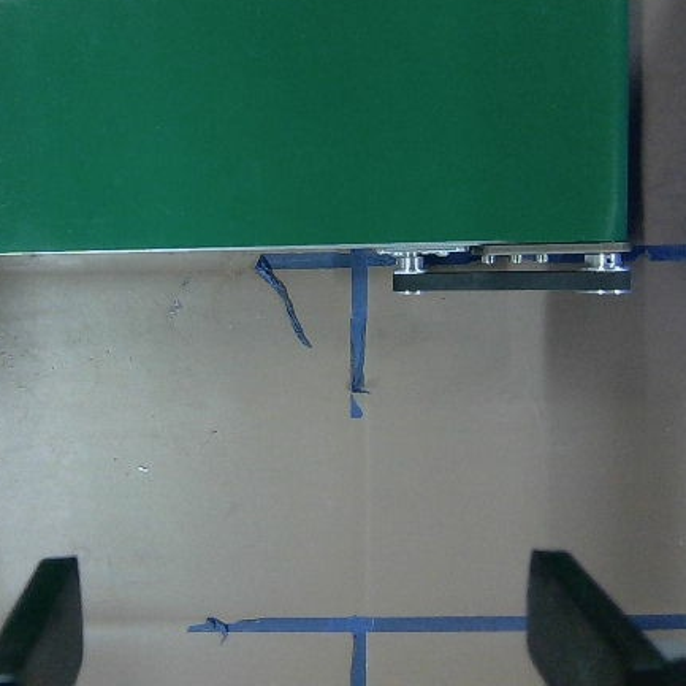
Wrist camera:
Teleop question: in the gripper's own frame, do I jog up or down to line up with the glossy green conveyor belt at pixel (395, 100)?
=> Up
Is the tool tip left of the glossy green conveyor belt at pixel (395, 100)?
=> Yes
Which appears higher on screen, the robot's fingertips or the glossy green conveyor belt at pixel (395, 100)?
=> The glossy green conveyor belt at pixel (395, 100)
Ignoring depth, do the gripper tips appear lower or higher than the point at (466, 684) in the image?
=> Higher
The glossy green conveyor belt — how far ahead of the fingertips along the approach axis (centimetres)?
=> 25.0 cm
